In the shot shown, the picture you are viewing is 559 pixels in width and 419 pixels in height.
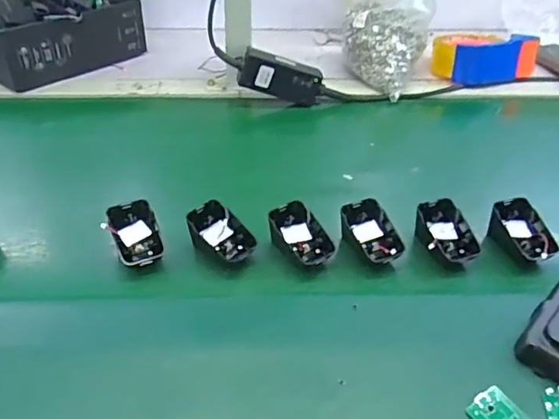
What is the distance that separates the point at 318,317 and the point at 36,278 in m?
0.28

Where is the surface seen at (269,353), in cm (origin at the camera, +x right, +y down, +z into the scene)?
(-0.9, 12.1, 44.4)

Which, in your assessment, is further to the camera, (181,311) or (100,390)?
(181,311)

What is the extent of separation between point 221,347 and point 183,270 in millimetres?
103

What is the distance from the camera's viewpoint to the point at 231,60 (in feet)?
2.44

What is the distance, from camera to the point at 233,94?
80.3 centimetres

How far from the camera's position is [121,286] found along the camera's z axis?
1.647 feet

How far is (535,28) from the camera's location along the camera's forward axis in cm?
100.4

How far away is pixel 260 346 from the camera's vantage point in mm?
449

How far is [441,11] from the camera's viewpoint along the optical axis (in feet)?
5.35

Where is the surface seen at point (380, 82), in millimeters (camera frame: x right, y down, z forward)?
(154, -194, 809)

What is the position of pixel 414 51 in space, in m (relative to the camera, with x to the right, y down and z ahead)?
(0.210, -0.246, 0.828)

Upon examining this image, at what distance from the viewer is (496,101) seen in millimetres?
877

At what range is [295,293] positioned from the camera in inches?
19.53

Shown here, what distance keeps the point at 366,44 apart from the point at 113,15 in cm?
40.4

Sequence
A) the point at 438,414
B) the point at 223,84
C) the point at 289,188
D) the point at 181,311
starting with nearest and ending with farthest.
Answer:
the point at 438,414, the point at 181,311, the point at 223,84, the point at 289,188

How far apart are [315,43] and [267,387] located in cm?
70.4

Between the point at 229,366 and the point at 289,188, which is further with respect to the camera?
the point at 289,188

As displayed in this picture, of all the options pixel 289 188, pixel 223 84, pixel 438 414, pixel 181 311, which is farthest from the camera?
pixel 289 188

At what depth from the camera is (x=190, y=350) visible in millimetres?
440

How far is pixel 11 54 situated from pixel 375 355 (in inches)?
25.56

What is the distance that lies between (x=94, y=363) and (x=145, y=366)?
1.66 inches
